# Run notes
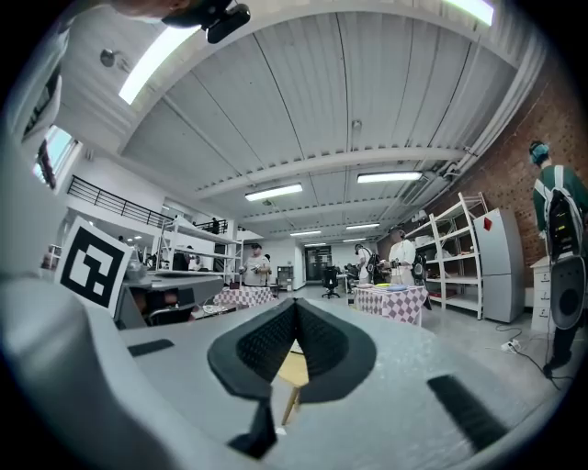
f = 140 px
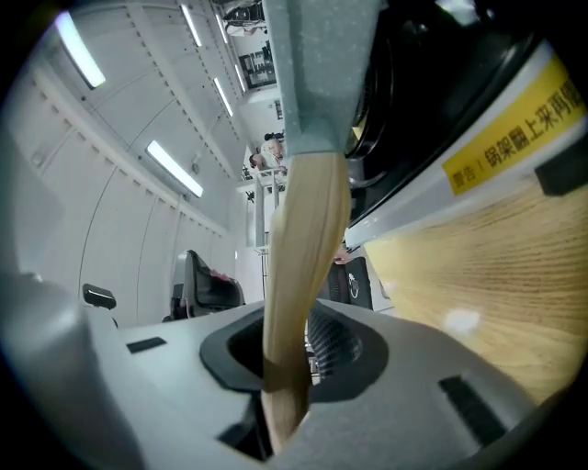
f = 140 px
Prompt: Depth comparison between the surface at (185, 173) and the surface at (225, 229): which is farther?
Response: The farther one is the surface at (225, 229).

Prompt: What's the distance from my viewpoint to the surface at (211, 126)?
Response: I'd say 2.71 meters.

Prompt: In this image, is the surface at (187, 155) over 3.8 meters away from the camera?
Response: nope

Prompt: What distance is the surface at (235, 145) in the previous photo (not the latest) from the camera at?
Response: The depth is 1.86 meters.

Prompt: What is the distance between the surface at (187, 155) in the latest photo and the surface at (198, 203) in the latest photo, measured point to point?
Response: Estimated: 1.01 meters.

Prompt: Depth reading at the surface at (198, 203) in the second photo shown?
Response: About 2.50 meters from the camera.

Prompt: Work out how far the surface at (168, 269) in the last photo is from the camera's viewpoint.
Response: 1.63 meters or so.

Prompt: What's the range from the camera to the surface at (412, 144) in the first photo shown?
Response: Depth: 1.68 meters.

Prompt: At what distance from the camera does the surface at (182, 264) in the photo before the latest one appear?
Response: Around 2.78 meters.

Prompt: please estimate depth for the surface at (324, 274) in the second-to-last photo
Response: It's 4.86 meters away.

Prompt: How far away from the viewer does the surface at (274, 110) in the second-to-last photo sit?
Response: Approximately 1.38 meters.

